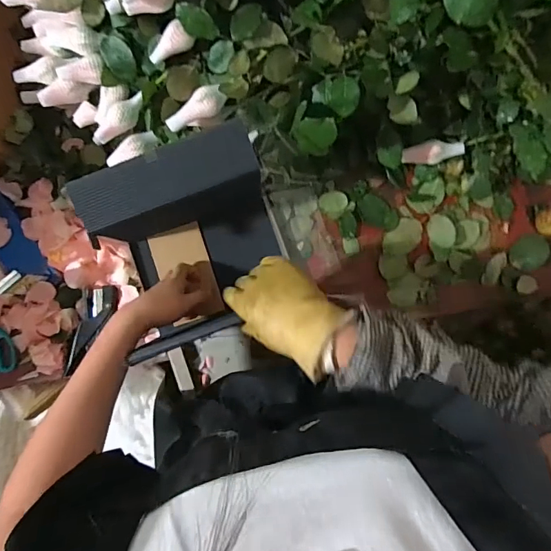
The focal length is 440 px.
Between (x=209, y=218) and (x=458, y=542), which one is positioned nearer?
(x=458, y=542)

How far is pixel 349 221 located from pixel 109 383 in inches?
16.09

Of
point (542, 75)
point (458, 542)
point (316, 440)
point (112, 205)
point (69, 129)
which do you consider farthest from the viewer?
point (69, 129)

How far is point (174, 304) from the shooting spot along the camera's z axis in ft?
1.848

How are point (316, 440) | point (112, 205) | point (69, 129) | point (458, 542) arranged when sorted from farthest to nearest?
point (69, 129) > point (112, 205) > point (316, 440) > point (458, 542)

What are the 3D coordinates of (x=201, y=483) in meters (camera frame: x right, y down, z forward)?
(-0.046, 0.127, 0.274)

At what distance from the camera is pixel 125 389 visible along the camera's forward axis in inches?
47.61

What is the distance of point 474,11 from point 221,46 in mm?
267

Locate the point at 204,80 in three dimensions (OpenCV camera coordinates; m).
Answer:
(-0.090, -0.245, 0.536)

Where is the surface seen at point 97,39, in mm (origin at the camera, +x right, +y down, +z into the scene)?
(-221, -293, 523)

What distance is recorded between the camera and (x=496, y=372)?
413 mm

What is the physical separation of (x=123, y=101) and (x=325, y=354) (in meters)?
0.401

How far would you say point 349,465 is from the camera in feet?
0.886

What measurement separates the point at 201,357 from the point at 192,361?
0.016m

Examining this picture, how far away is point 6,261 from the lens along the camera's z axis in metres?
0.655

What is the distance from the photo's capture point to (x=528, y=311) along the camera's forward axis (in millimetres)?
1463

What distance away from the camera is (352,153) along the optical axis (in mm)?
673

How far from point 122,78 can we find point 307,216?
0.322 meters

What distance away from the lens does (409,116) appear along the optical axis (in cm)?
57.7

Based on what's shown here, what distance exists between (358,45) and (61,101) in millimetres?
384

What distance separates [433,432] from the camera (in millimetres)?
286
